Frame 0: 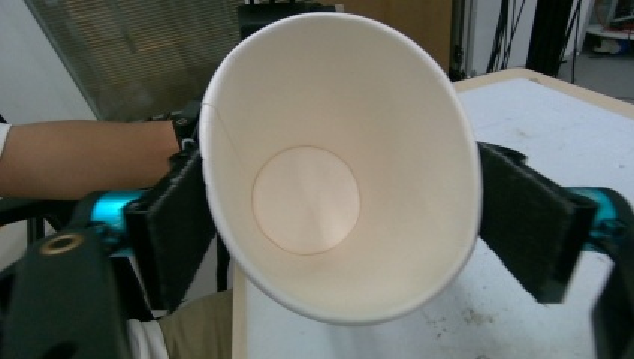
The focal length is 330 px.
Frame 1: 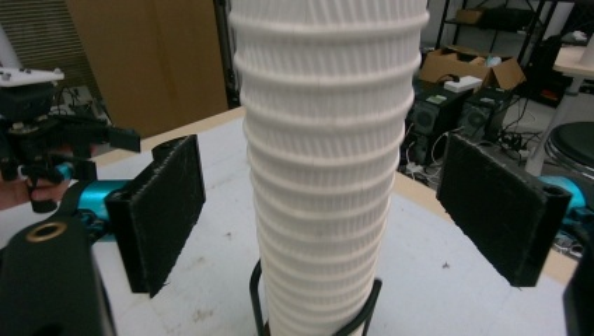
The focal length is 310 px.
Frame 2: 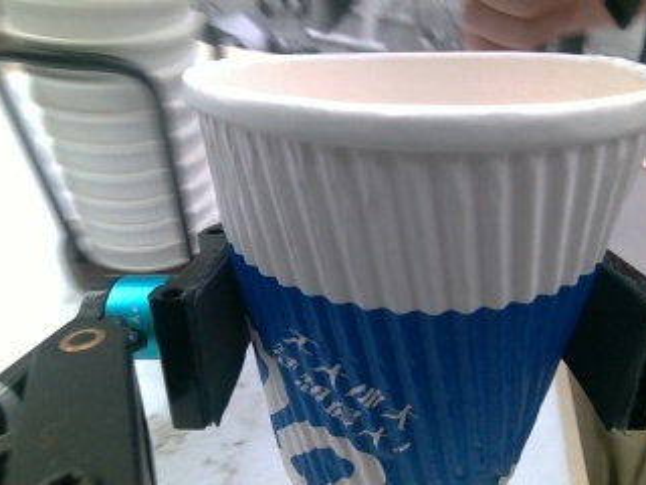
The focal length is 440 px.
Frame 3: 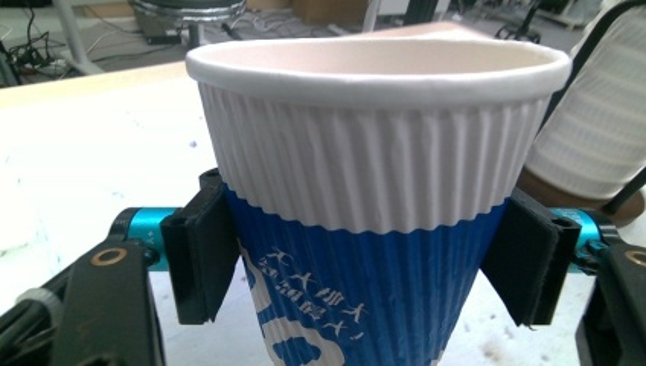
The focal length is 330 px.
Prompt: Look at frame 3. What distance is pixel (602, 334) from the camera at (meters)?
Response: 0.064 m

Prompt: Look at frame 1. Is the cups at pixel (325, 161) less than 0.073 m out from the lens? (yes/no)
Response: No

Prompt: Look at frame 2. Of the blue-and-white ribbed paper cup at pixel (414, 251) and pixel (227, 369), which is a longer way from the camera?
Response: Pixel (227, 369)

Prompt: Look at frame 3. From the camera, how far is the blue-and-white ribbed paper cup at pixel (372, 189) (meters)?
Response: 0.054 m

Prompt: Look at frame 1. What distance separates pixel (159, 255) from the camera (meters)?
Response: 0.077 m

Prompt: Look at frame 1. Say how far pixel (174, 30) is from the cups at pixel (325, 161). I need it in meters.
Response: 1.924 m

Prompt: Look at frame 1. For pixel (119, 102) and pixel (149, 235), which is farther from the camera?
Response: Pixel (119, 102)

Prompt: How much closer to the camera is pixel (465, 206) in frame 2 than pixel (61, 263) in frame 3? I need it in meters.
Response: 0.099 m

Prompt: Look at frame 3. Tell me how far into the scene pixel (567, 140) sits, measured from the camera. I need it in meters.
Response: 0.215 m

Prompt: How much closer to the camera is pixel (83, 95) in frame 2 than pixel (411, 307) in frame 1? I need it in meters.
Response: 0.147 m

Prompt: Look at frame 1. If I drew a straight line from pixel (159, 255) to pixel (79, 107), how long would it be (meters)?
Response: 2.314 m

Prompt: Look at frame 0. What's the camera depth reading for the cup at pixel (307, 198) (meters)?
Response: 0.164 m

